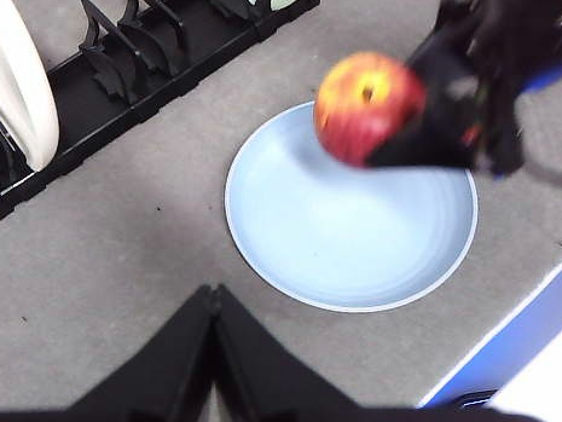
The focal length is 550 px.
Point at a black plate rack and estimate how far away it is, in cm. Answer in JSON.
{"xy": [137, 63], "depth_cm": 50.7}
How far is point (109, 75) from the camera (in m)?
0.558
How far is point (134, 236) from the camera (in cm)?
48.8
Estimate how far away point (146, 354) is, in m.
0.095
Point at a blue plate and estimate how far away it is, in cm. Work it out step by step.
Pixel: (349, 240)
Edge pixels: (231, 168), (454, 268)
Size in pixels = √((454 − 231)² + (268 − 168)²) = 244 px
Actual size ≈ 19.7 cm
Depth = focal length × actual size / size in pixels = 550 × 19.7 / 244 = 44.4 cm
